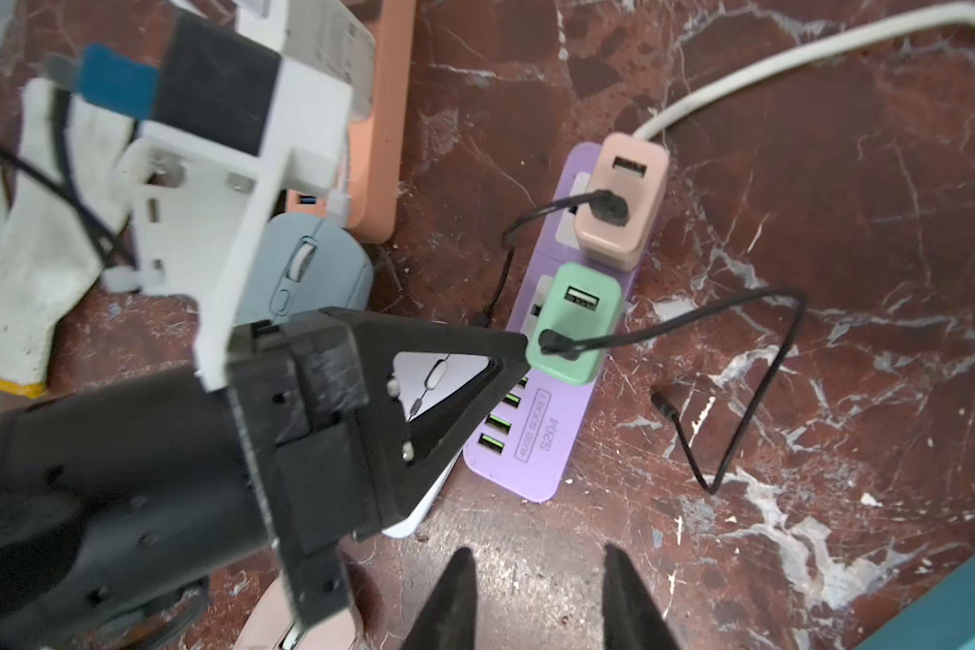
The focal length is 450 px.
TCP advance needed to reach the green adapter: 3.3 in
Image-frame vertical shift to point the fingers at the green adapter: up
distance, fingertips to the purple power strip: 4.5 in
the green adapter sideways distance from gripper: 0.6 in to the right
